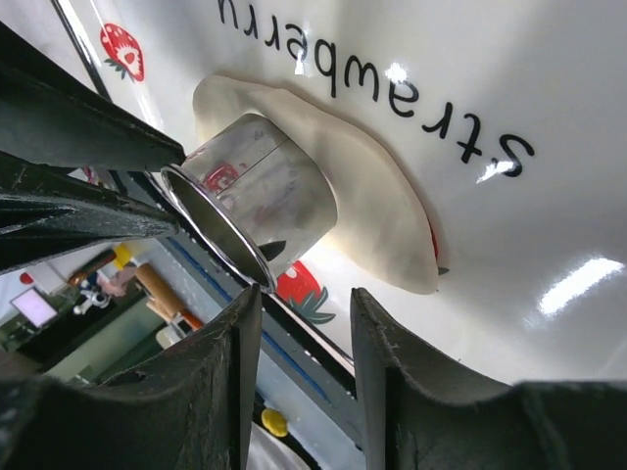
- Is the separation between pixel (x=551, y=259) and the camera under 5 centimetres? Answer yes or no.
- No.
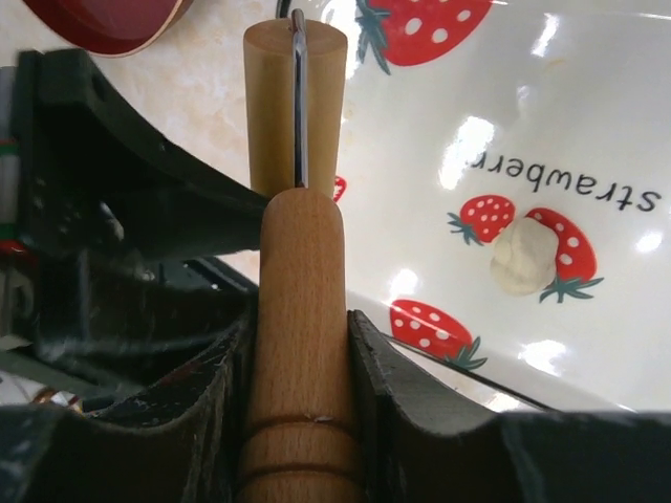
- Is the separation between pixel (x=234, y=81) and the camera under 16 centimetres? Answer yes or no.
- No.
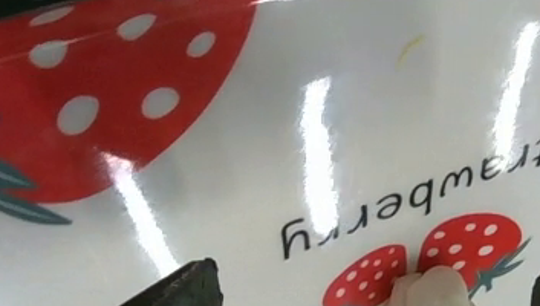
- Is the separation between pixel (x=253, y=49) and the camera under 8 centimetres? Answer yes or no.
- No.
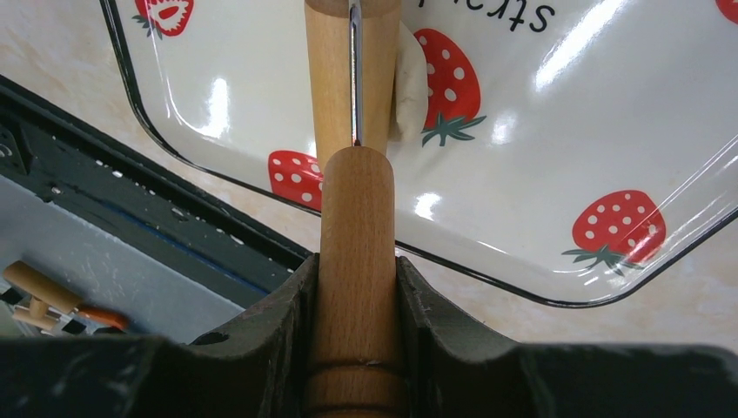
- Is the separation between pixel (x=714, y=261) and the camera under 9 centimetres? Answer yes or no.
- No.
